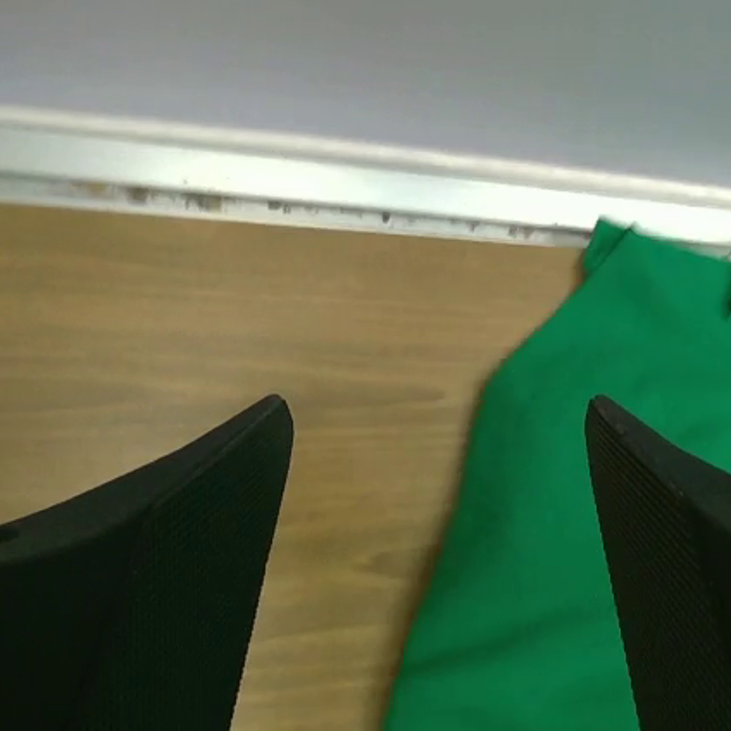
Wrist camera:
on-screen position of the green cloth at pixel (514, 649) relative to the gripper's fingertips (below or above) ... Below
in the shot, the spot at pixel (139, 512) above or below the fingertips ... Below
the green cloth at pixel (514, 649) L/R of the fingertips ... Right
